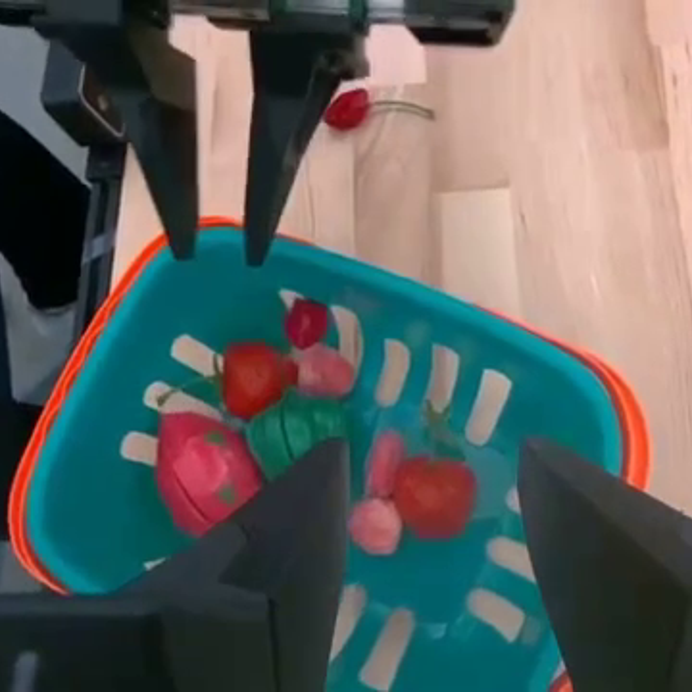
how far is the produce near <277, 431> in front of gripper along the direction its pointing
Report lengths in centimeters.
17.3
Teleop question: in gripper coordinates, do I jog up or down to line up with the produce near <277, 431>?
down
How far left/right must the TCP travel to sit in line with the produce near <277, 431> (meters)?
left 0.062
